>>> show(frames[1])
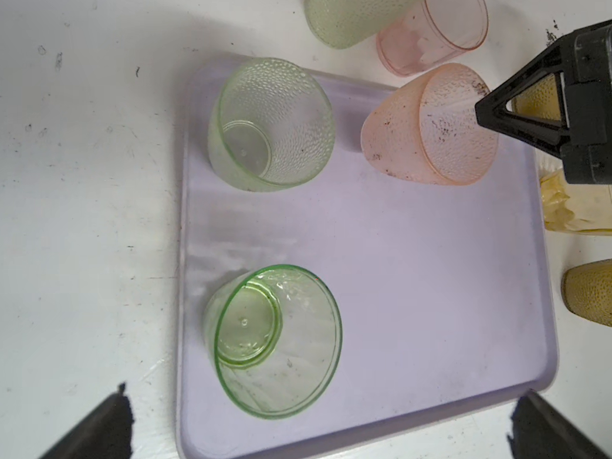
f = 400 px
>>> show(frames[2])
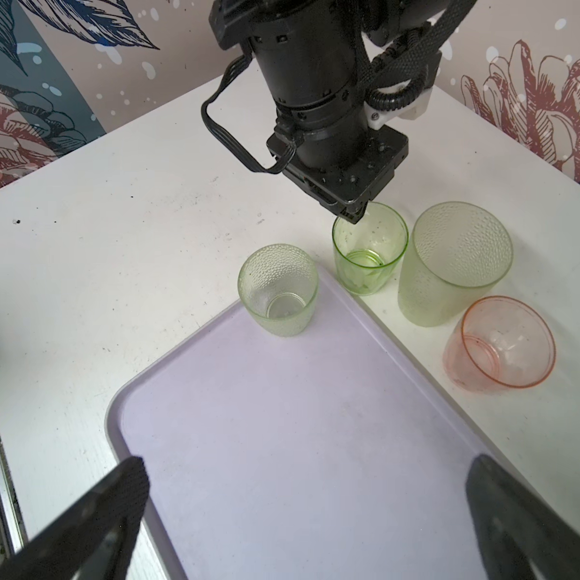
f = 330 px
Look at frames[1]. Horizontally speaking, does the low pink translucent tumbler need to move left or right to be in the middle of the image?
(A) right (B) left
B
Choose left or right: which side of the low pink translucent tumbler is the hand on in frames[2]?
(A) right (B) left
B
